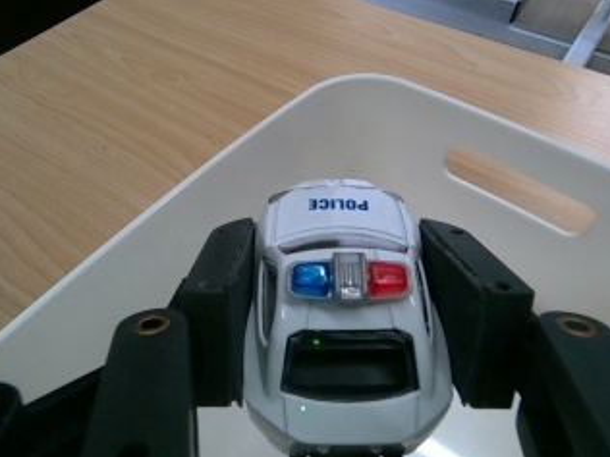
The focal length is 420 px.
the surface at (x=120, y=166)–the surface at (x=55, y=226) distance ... 60 millimetres
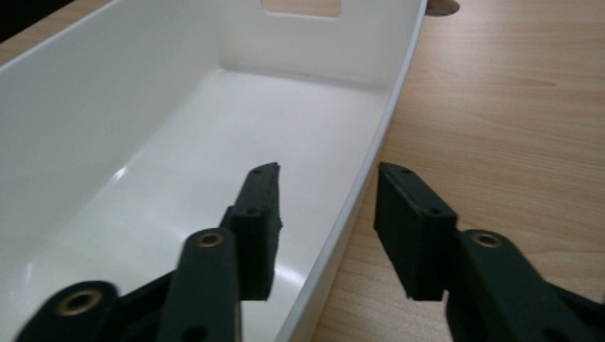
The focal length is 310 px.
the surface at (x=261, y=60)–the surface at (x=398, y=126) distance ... 143 millimetres
